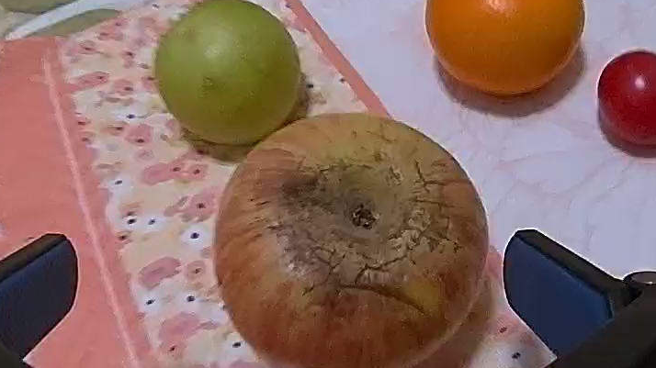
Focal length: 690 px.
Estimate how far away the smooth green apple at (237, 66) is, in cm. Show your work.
True size ≈ 5.2 cm
Edges: (169, 111), (290, 32)
Apparent size = √((290 - 169)² + (111 - 32)²) = 145 px
Depth = focal length · true size / apparent size = 690 · 5.2 / 145 = 24.7 cm
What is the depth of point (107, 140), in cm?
26.6
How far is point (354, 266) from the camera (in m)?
0.146
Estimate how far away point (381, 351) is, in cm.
14.4
